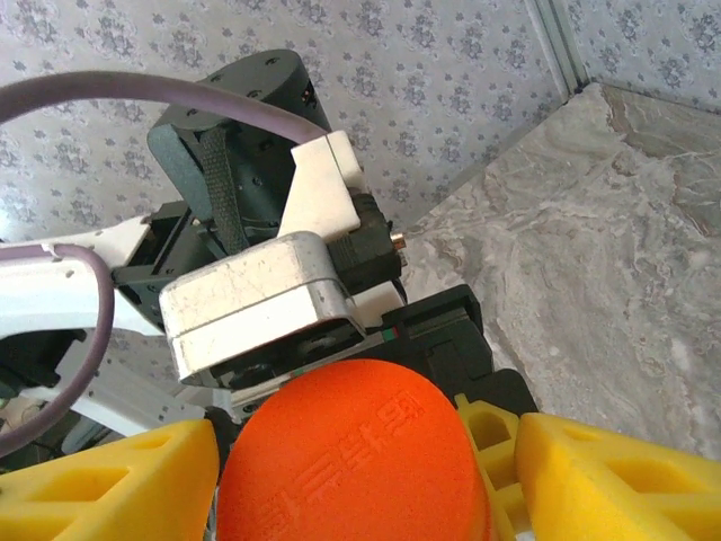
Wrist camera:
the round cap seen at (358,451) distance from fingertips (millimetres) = 14
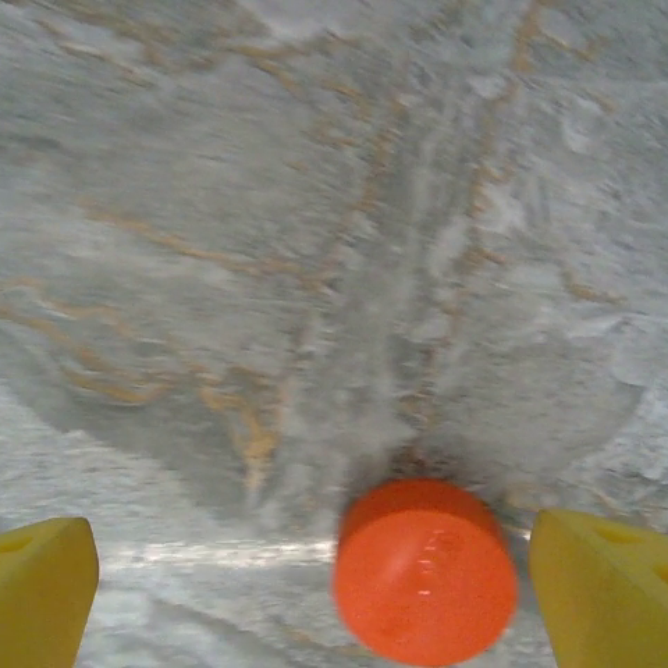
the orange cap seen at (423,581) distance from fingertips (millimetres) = 69
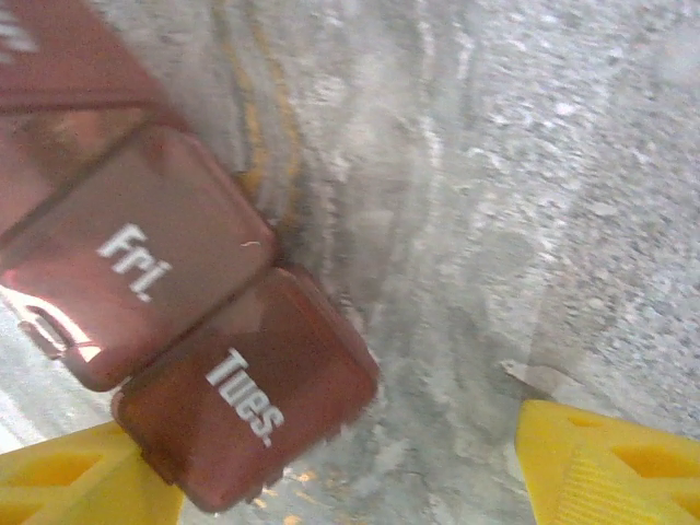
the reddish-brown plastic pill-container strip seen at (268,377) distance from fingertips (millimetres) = 34
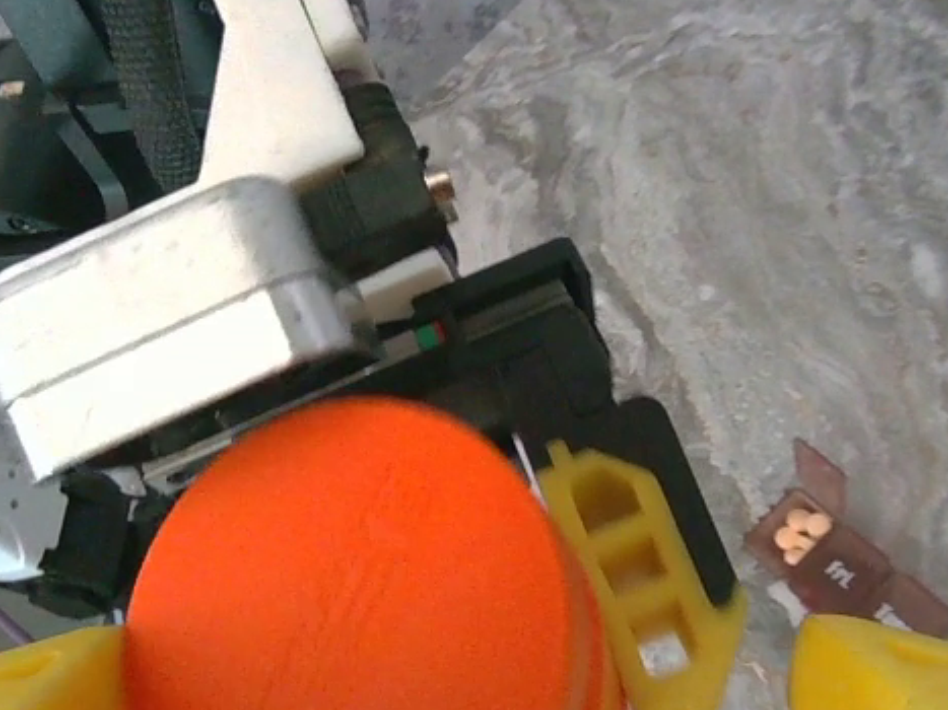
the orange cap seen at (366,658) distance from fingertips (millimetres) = 19
